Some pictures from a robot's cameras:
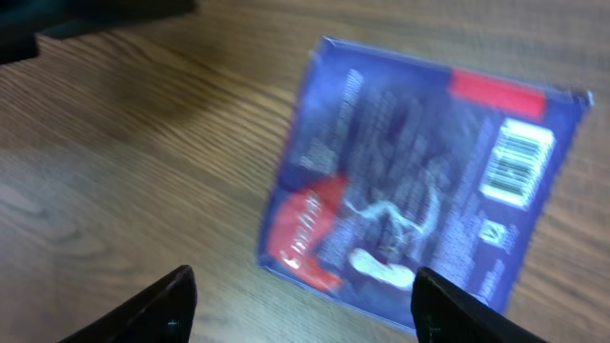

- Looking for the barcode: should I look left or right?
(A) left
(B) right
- B
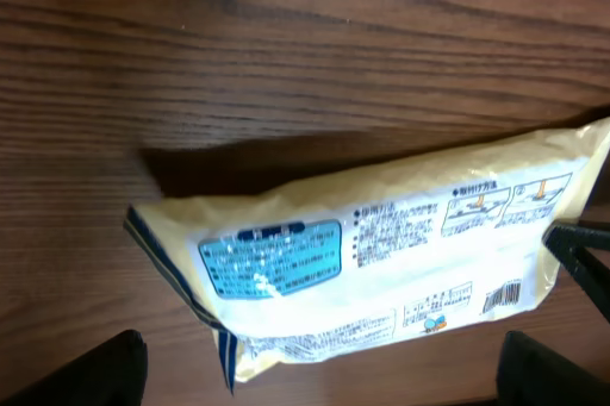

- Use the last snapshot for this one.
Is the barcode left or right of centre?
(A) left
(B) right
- B
